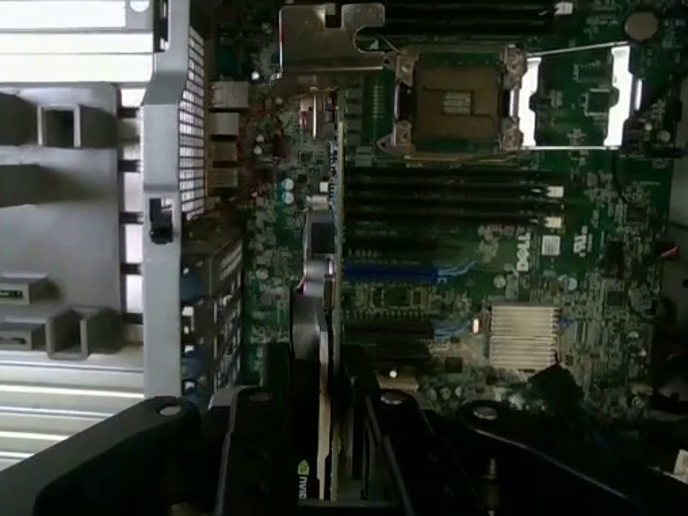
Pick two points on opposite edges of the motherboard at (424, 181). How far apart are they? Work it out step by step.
Physical size ≈ 29.0 cm
Edge pixels: (234, 174), (670, 191)
Size in pixels = √((670 - 234)² + (191 - 174)²) = 436 px
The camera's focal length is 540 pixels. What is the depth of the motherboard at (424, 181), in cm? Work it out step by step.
Distance = focal length × physical size / size in pixels = 540 × 29.0 / 436 = 35.9 cm
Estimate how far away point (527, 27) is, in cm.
34.3
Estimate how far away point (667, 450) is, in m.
0.364
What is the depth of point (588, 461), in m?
0.088
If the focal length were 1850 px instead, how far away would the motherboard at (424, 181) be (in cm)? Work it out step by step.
Distance = focal length × physical size / size in pixels = 1850 × 29.0 / 436 = 123.1 cm
